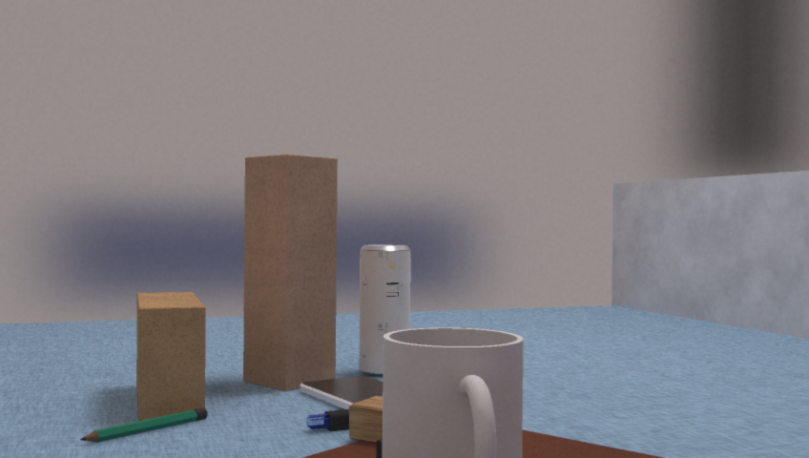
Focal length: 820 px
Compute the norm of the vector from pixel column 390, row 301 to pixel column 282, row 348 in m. 0.126 meters
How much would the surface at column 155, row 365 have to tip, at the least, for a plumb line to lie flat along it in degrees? 0°
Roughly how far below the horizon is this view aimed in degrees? 1°
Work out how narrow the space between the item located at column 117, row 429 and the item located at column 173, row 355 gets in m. 0.005 meters
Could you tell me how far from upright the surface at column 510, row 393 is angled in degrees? 0°
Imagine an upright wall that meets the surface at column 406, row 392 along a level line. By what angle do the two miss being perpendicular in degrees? 90°
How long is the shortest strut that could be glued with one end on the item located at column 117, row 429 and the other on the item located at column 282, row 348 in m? 0.117 meters
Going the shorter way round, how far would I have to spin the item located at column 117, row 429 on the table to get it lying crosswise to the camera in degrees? 50°
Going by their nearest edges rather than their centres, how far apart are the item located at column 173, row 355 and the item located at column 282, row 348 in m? 0.049 meters
